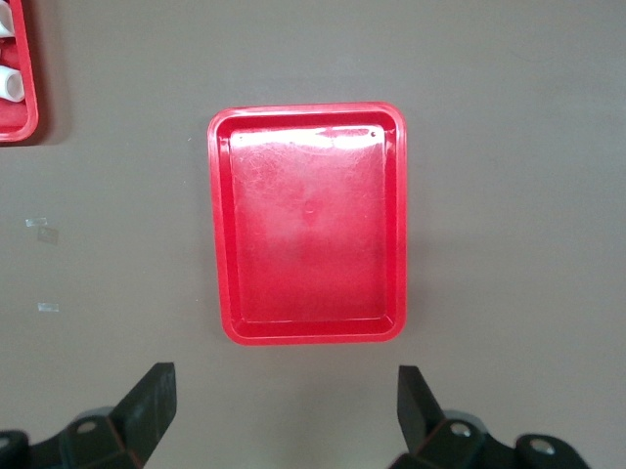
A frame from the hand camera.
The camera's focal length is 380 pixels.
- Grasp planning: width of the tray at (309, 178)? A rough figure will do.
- About 261 millimetres.
